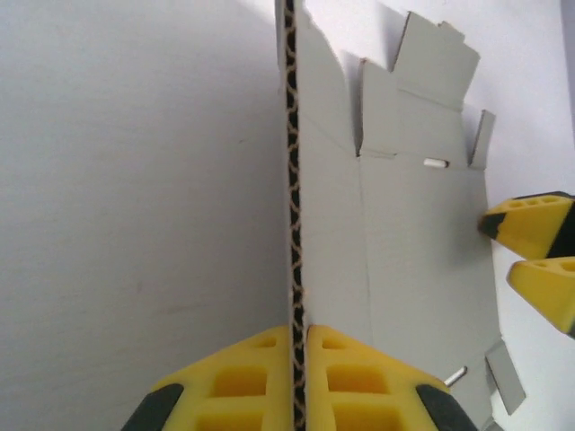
How far is the point at (225, 393) from me, looking through this camera? Use inches. Just the number.
Answer: 2.8
does the point at (318, 365) sit closer to the lens than the point at (491, 109) does
Answer: Yes.
What's the spatial distance between the point at (318, 365) and the paper box at (404, 252)? Use inches. Just the number.
Answer: 5.4
How much distance separates the camera from the point at (219, 29)? Use inches. Just the number.
Answer: 5.1
Estimate depth: the point at (18, 321). Use inches. Just the number.
Answer: 3.2
